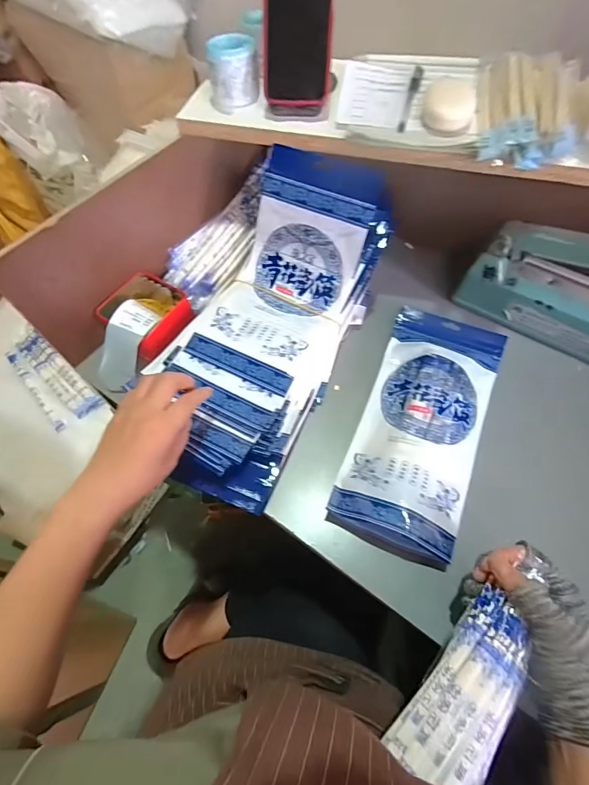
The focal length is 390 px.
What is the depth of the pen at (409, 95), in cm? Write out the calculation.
Opposite edges: (420, 65), (400, 133)
Actual size across the view ~ 8.7 cm
Apparent size = sqrt((420 - 400)**2 + (133 - 65)**2) = 71 px
Depth = focal length * actual size / apparent size = 390 * 8.7 / 71 = 47.8 cm
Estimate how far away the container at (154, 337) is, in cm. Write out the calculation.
Opposite edges: (104, 327), (162, 279)
Actual size across the view ~ 10.4 cm
Apparent size = sqrt((162 - 104)**2 + (327 - 279)**2) = 75 px
Depth = focal length * actual size / apparent size = 390 * 10.4 / 75 = 54.1 cm
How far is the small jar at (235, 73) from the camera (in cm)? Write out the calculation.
Opposite edges: (227, 33), (236, 110)
Actual size across the view ~ 9.7 cm
Apparent size = sqrt((236 - 227)**2 + (110 - 33)**2) = 78 px
Depth = focal length * actual size / apparent size = 390 * 9.7 / 78 = 48.5 cm
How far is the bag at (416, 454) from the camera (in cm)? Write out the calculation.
Opposite edges: (449, 318), (382, 549)
Actual size across the view ~ 28.9 cm
Apparent size = sqrt((449 - 382)**2 + (549 - 318)**2) = 241 px
Depth = focal length * actual size / apparent size = 390 * 28.9 / 241 = 46.8 cm
